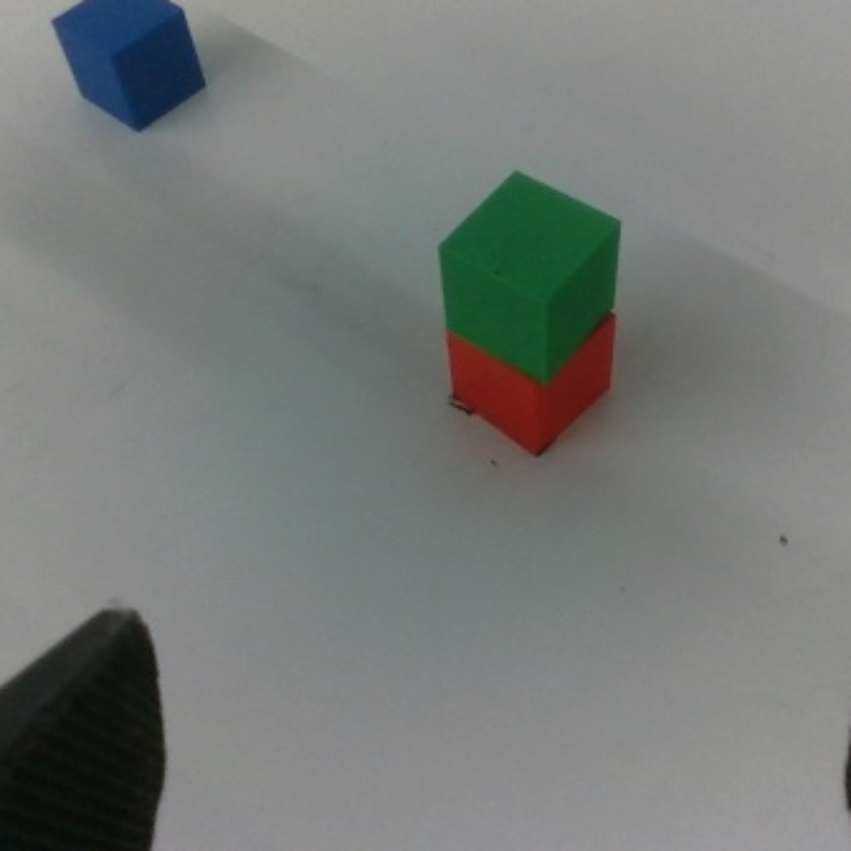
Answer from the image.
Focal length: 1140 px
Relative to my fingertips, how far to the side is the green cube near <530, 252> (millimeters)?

right by 24

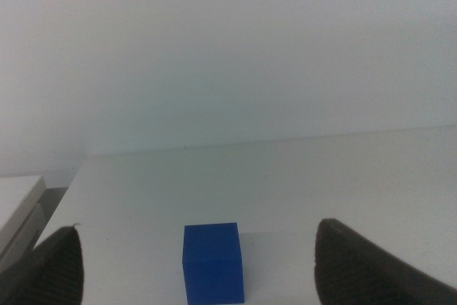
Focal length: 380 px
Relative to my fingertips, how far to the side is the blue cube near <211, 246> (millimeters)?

right by 18

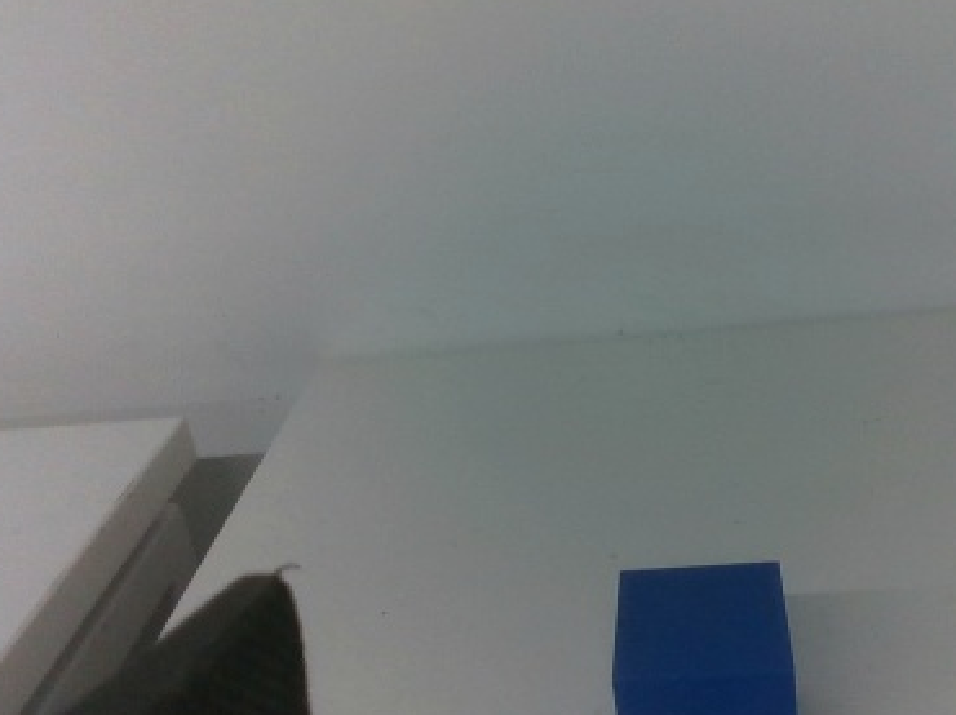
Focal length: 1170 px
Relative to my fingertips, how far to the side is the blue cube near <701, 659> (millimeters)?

right by 18

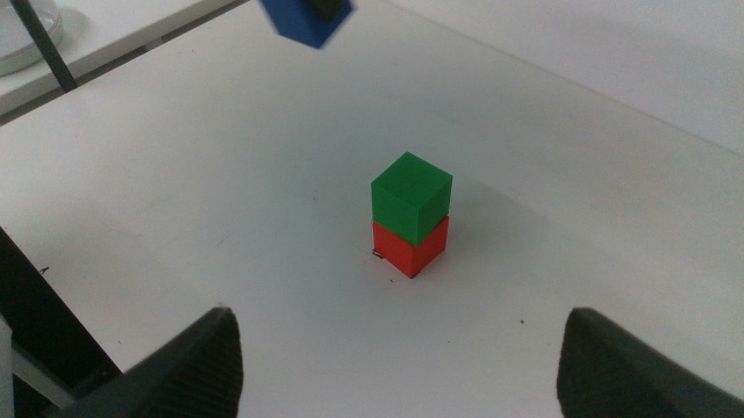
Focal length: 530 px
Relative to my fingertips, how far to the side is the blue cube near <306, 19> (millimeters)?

left by 56

